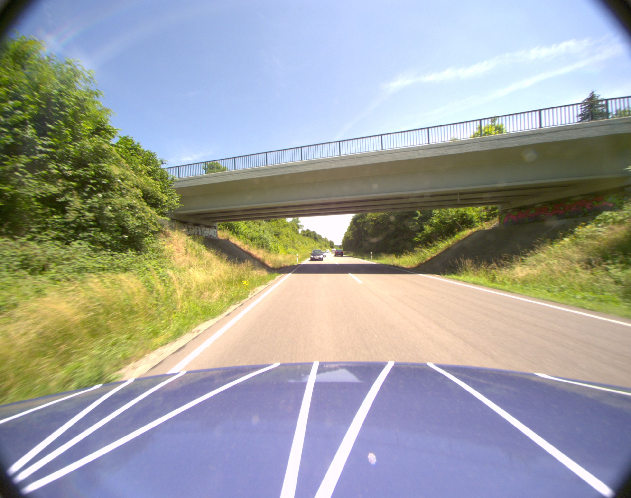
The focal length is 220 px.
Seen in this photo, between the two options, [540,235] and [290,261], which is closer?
[540,235]

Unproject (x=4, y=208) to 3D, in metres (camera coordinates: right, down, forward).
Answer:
(-8.96, -1.25, 6.37)

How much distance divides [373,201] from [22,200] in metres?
16.4

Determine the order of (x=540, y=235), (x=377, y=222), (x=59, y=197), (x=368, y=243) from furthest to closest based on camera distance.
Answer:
(x=368, y=243) → (x=377, y=222) → (x=540, y=235) → (x=59, y=197)

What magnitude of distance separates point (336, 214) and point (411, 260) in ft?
30.0

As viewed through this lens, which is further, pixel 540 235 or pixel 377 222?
pixel 377 222

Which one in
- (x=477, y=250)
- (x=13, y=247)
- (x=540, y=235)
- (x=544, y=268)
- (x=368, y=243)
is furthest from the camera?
(x=368, y=243)

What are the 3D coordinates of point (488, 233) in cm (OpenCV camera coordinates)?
(1397, -149, 1804)

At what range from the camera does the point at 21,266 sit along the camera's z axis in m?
5.83

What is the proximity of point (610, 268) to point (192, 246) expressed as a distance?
1954cm

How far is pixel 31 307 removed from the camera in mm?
4361

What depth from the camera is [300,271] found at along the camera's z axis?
54.2 ft

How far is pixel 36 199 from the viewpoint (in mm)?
7277

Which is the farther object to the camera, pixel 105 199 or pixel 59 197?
pixel 105 199

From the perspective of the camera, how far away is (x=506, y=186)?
1215 cm

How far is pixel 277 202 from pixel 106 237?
9.71 meters

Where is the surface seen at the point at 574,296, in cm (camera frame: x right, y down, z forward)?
(770, 133, 661)

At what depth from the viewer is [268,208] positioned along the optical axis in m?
18.7

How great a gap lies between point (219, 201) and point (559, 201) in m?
24.0

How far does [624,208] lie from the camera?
31.6ft

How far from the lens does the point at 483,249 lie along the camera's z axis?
16.1 metres

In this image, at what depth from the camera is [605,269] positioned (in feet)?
24.2

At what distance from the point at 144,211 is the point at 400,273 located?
1394 centimetres
